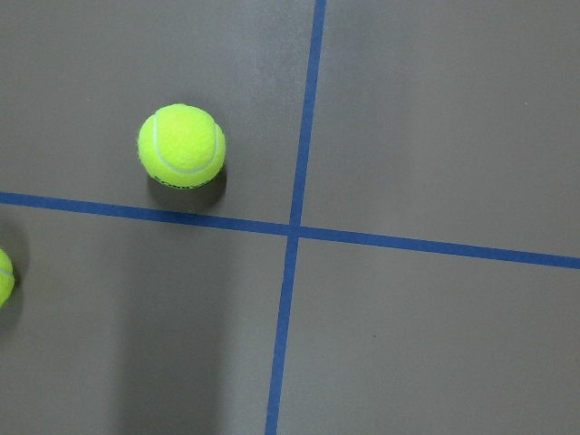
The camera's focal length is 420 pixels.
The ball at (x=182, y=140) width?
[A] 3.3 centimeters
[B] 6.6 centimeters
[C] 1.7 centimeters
[B]
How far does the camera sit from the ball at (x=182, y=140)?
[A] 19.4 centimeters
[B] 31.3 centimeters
[B]
